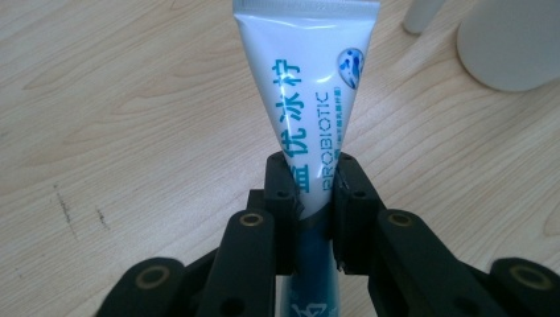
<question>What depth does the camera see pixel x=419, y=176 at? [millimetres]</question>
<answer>192 mm</answer>
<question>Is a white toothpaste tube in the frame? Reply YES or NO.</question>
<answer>YES</answer>
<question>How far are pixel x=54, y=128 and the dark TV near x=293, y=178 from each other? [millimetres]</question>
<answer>not found</answer>
